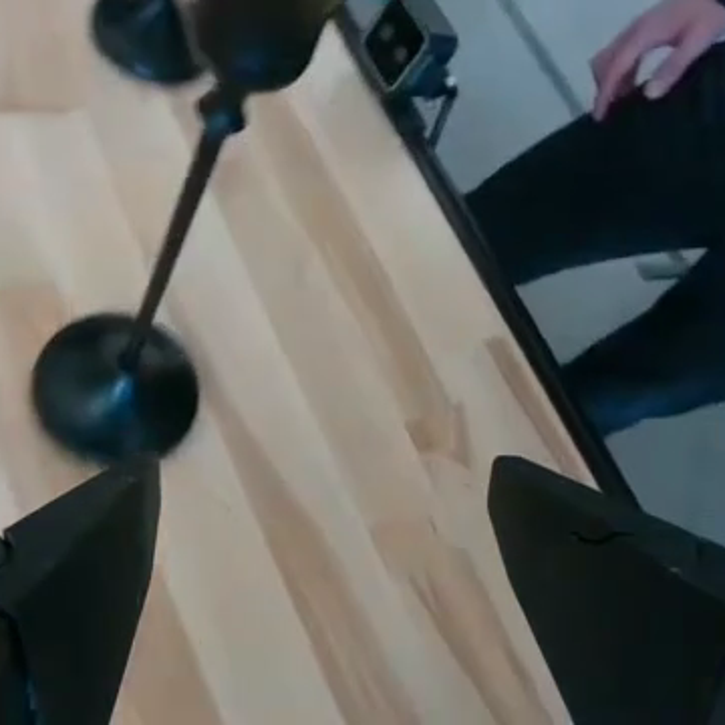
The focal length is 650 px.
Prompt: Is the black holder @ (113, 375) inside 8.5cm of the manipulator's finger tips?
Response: No.

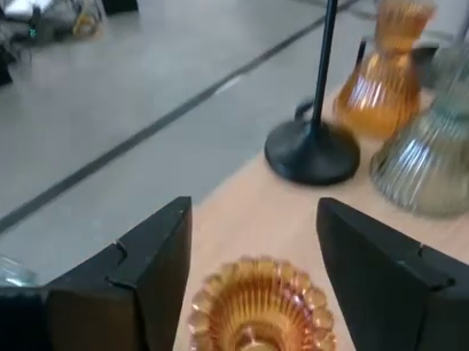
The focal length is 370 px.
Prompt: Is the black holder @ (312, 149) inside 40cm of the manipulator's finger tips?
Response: Yes.

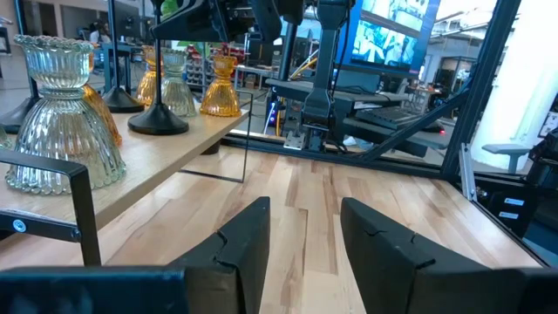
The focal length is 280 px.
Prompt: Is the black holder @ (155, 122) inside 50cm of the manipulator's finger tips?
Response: Yes.

